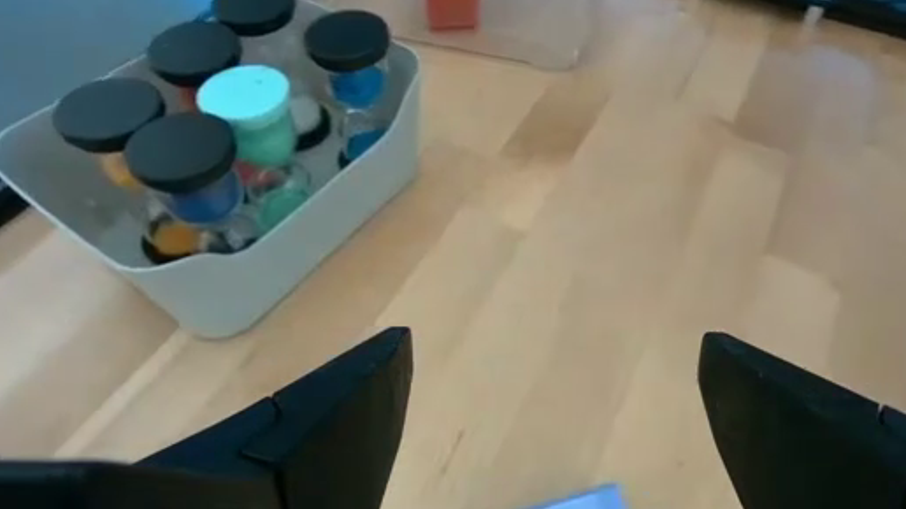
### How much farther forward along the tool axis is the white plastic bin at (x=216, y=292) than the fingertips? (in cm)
Around 15.4 cm

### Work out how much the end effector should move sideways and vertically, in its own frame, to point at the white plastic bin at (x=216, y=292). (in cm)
Left by 14.8 cm; down by 5.5 cm

